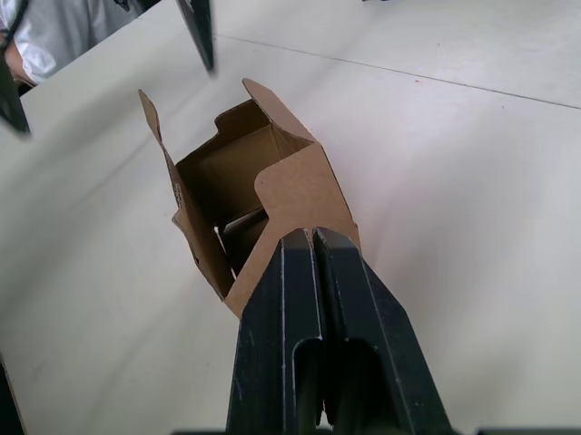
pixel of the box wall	(300, 194)
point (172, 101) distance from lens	38.6 centimetres
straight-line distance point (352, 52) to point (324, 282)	29.6 centimetres
